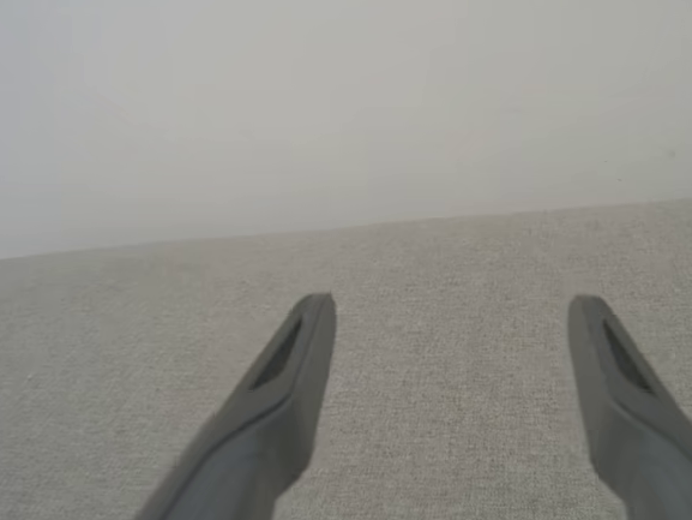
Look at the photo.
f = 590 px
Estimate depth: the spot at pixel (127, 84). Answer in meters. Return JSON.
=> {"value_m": 0.683}
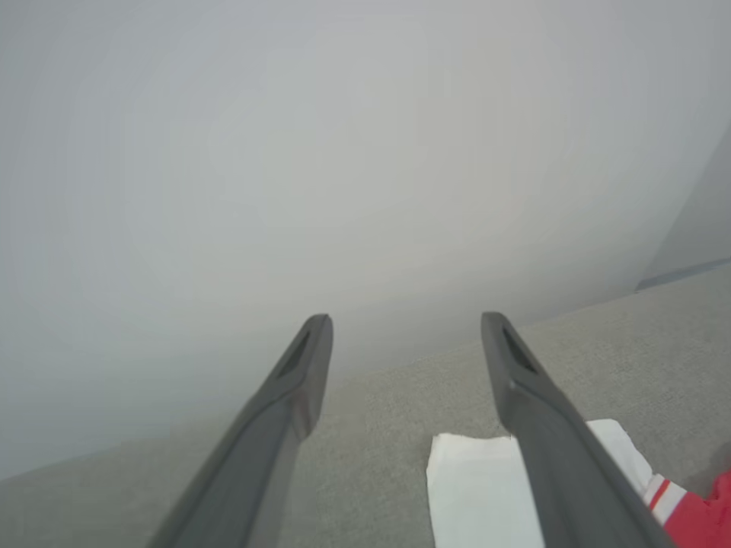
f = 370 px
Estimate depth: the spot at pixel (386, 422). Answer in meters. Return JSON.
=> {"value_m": 0.305}
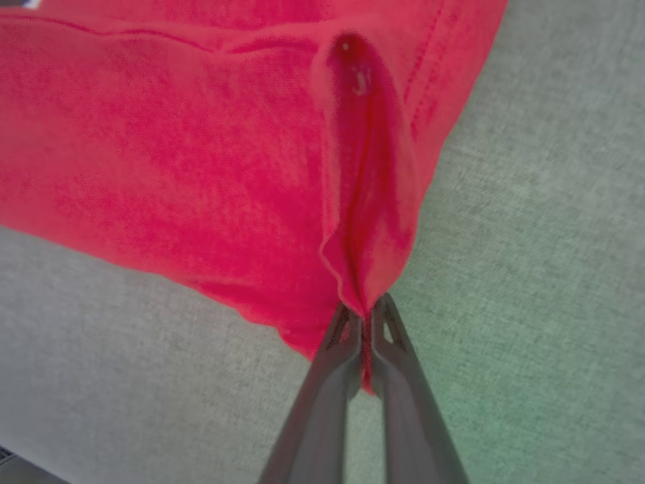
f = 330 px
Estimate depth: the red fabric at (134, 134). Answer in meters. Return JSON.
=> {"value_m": 0.112}
